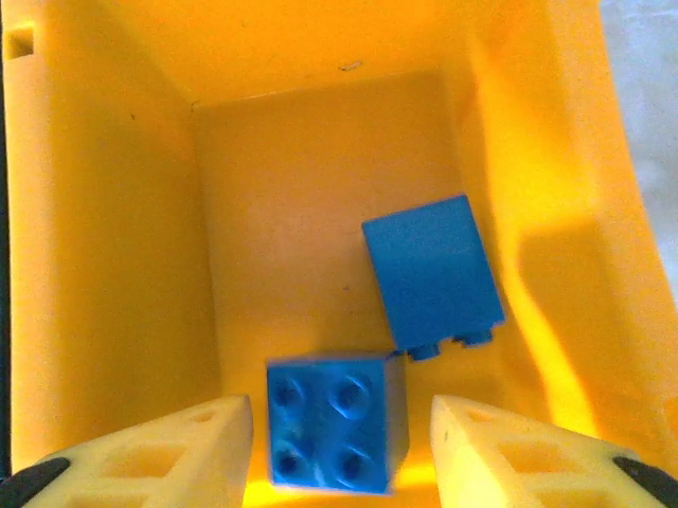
(1) What's the spacing between the jaw tips and the yellow bin near <107, 233>? Roughly is fine.
Solution: Distance is 7 centimeters.
(2) What's the spacing between the jaw tips and the blue lego near <334, 423>? Roughly is fine.
Solution: Distance is 1 centimeter.
